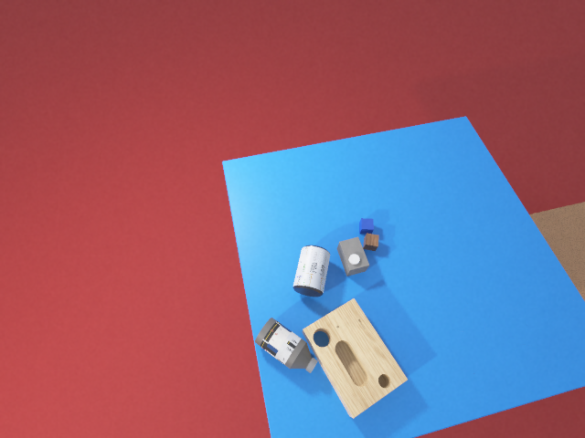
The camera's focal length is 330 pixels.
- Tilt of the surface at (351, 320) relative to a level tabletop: 0°
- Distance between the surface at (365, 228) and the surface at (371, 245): 2 inches
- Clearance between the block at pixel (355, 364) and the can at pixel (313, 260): 2 inches
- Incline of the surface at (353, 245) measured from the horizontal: 0°
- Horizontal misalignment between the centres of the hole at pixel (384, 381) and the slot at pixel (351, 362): 3 inches
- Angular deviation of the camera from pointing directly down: 27°
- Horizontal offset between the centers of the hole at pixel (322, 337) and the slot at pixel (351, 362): 3 inches
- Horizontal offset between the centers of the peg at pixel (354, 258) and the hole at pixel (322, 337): 8 inches
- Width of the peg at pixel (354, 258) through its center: 1 inch
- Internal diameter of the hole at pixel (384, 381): 1 inch
